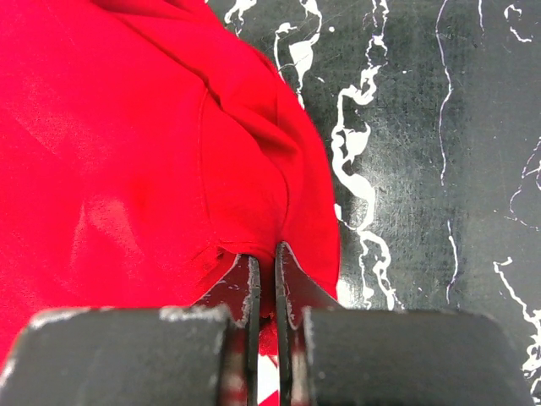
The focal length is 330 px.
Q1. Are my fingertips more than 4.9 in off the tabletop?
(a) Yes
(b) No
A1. b

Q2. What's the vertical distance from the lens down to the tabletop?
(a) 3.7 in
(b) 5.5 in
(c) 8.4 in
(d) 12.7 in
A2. c

